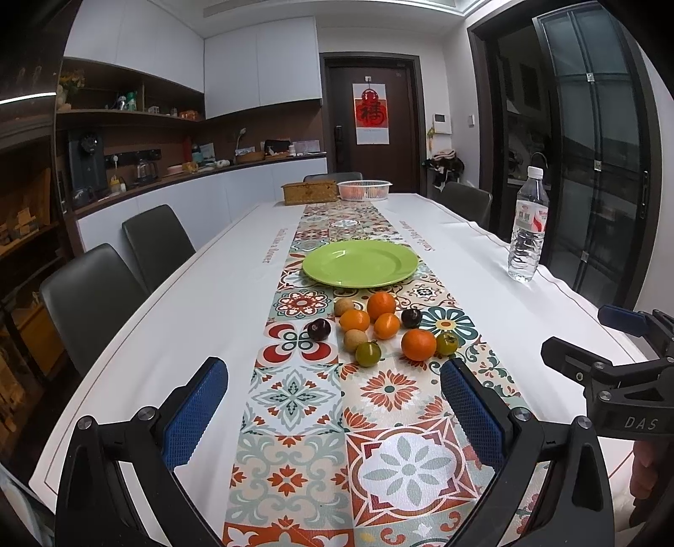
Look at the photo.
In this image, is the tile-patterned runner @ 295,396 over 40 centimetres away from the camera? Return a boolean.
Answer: false
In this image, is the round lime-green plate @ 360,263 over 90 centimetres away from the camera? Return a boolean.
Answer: false
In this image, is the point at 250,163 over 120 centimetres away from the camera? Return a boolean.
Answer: true
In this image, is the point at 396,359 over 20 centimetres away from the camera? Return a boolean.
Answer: true
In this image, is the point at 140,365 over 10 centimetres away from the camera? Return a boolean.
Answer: true
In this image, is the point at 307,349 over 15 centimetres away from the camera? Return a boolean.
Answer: true
